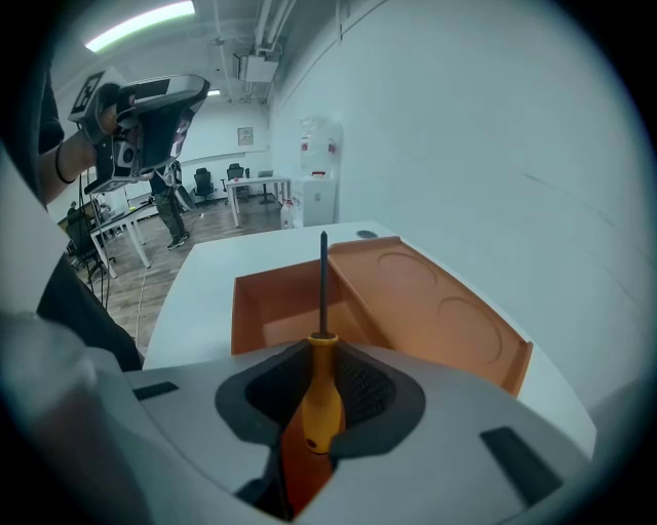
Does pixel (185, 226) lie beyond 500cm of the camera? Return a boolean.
false
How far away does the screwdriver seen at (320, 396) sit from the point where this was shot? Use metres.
0.096m
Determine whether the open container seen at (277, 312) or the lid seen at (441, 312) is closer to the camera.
the lid
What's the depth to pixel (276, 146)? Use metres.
2.980m
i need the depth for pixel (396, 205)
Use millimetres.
727mm
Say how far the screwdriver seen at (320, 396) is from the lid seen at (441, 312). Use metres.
0.149m
